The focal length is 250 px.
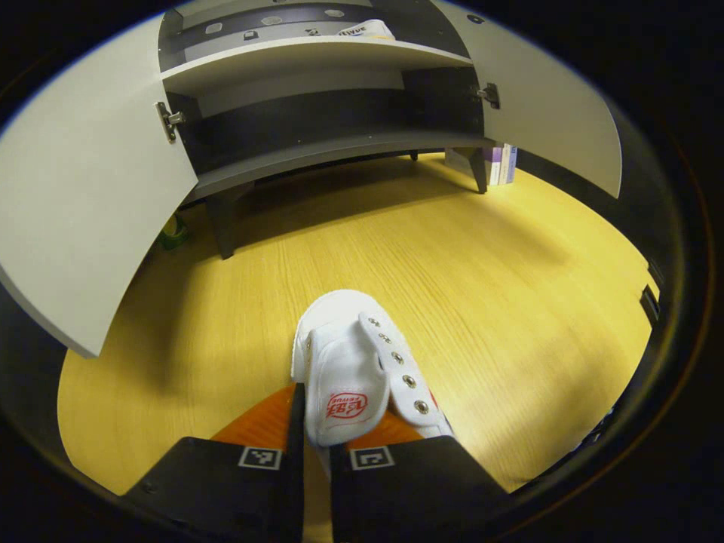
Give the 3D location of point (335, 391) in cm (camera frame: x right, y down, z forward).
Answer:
(-1.1, 7.3, 11.3)

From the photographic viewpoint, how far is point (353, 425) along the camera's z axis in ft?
0.286

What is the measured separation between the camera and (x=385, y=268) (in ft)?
0.903

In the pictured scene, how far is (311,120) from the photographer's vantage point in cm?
41.4

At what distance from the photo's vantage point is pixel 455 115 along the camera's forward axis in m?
0.344

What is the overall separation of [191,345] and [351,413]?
0.202 m

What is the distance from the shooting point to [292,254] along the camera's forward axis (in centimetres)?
30.1

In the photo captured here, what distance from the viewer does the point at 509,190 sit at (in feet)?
1.408

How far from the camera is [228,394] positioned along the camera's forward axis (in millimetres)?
162

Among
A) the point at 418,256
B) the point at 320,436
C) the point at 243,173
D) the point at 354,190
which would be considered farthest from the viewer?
the point at 354,190

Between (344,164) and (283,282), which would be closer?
(283,282)

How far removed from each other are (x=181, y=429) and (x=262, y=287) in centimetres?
20.2

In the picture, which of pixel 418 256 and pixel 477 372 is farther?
pixel 418 256

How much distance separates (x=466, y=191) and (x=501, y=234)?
152 mm

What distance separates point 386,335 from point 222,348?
163 mm

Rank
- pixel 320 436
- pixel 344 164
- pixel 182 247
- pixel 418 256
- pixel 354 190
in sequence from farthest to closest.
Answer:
pixel 344 164 → pixel 354 190 → pixel 182 247 → pixel 418 256 → pixel 320 436

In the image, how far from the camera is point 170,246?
12.74 inches

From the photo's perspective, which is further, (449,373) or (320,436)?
(449,373)

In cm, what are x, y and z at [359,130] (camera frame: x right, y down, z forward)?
(0.8, -26.6, 34.1)

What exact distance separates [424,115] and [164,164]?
0.524 metres

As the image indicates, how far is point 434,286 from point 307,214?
0.790 feet

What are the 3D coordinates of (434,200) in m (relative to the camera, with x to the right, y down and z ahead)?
(0.131, -0.138, 0.391)

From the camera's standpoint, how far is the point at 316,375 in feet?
0.413
